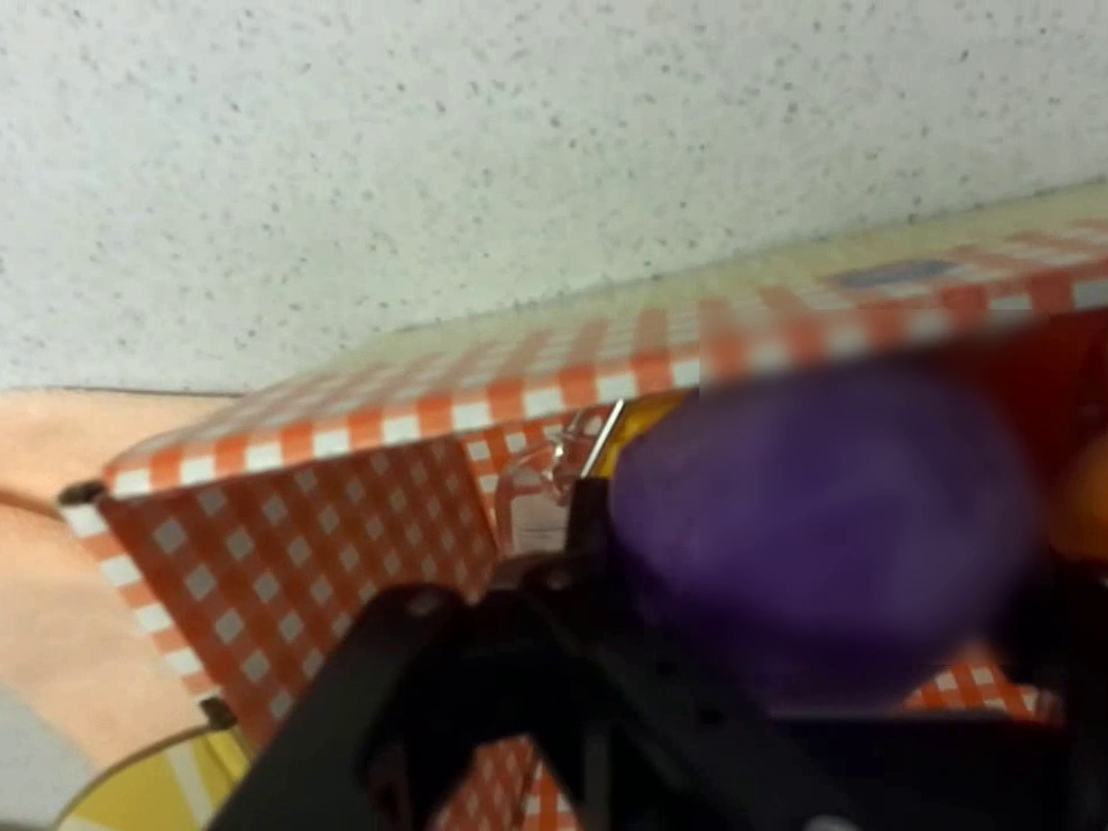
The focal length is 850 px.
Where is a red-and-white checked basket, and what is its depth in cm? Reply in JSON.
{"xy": [306, 566], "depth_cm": 17.5}
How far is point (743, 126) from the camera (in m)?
0.20
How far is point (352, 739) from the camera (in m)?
0.09
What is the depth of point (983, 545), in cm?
12.8
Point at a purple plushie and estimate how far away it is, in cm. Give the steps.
Location: (826, 508)
Edges: (640, 577), (1039, 501)
Size in pixels = √((1039 − 640)² + (577 − 501)²) = 406 px
Real size ≈ 6.6 cm
Distance from the camera = focal length × real size / size in pixels = 850 × 6.6 / 406 = 13.8 cm
